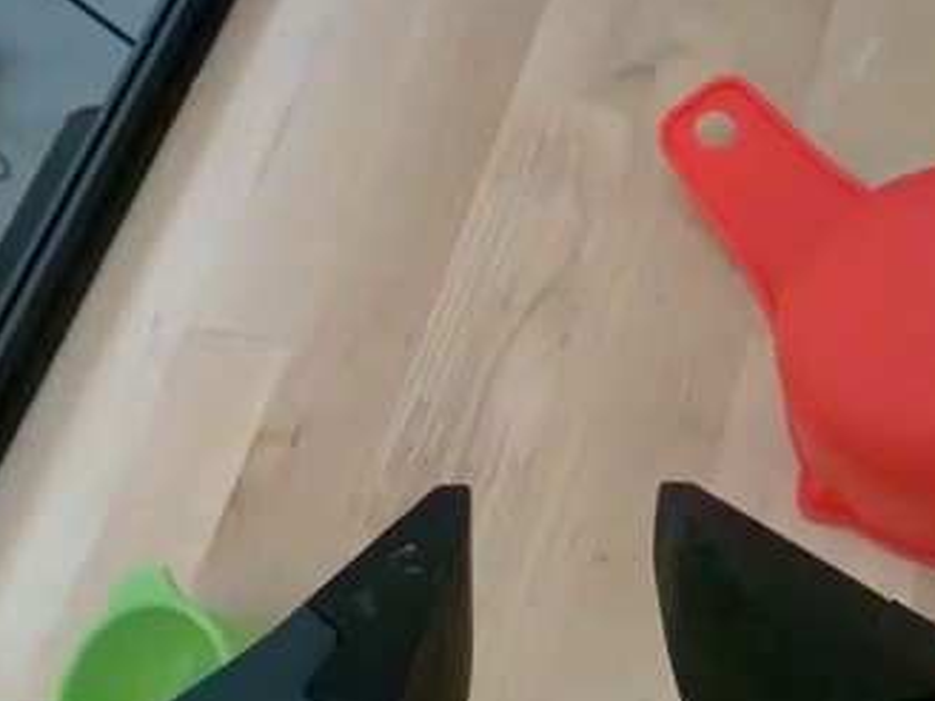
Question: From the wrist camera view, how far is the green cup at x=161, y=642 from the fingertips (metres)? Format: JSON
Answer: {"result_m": 0.161}

